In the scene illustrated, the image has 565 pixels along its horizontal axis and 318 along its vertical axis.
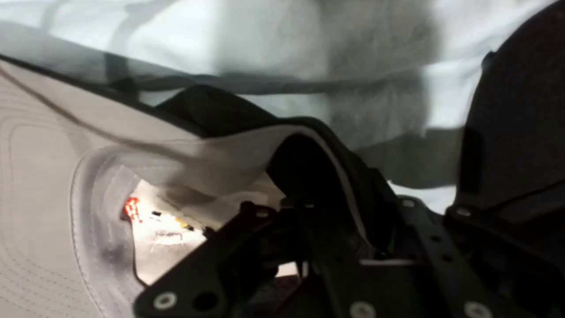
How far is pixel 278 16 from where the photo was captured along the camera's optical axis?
0.143 m

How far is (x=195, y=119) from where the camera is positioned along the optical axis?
127mm

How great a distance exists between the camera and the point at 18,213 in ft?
0.571

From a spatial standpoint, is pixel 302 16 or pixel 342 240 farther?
pixel 302 16

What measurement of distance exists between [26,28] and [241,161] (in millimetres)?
117

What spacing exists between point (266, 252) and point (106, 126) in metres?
0.080

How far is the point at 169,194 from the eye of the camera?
0.166 m

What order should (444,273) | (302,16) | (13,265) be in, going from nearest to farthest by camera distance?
(444,273) < (302,16) < (13,265)

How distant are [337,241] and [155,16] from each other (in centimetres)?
12.4

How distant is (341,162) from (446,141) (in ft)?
0.218

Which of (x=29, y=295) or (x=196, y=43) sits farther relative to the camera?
(x=29, y=295)

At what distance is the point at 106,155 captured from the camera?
0.159 m

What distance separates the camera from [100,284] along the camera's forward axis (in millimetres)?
189

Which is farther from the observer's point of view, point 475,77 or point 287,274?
point 287,274

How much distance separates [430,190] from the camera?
17.3 cm

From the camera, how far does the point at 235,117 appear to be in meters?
0.129

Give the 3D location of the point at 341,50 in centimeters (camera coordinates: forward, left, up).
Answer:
(14.7, -2.6, 5.0)

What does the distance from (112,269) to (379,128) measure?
0.170 m

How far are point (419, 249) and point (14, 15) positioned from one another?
19.2 centimetres

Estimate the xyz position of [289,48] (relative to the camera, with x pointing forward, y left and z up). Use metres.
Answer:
(0.148, -0.002, 0.051)

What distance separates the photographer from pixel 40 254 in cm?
18.3

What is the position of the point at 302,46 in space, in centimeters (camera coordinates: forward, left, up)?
(14.7, -0.8, 5.2)

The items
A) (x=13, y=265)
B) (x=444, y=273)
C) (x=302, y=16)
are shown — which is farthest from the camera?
(x=13, y=265)
